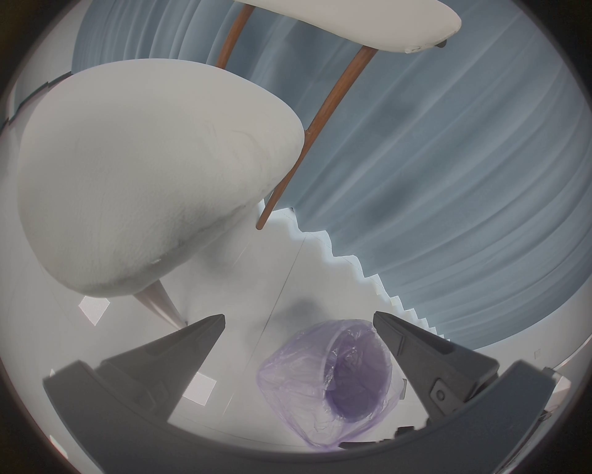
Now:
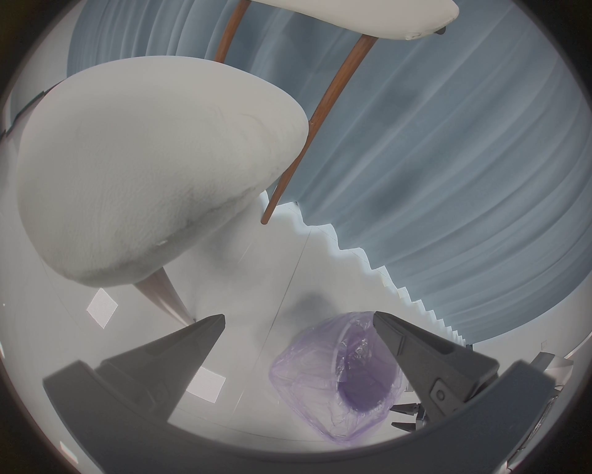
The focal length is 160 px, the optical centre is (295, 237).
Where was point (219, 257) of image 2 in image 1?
[213, 260]
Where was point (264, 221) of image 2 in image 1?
[259, 226]
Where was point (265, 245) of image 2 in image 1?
[259, 250]
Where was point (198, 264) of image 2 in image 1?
[192, 266]
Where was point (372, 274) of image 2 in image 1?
[364, 281]
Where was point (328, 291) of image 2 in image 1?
[320, 297]
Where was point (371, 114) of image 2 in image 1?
[368, 124]
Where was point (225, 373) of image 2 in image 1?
[216, 376]
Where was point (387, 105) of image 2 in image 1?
[384, 115]
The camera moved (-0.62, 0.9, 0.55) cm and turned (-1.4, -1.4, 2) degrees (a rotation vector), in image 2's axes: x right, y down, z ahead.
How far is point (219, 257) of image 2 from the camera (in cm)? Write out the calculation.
In image 1: (213, 260)
Lens distortion: small
Corrected for the turn = (213, 260) rotated by (1.4, 1.4, -2) degrees = (219, 259)
Shift in y = 259 - 257 = 2 px, too small to triangulate
Depth by eye ~ 47.3 cm
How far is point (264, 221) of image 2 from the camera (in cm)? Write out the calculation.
In image 1: (259, 226)
Lens distortion: small
Corrected for the turn = (259, 226) rotated by (1.4, 1.4, -2) degrees = (263, 223)
Shift in y = 223 - 221 = 2 px, too small to triangulate
Depth by eye ~ 59.8 cm
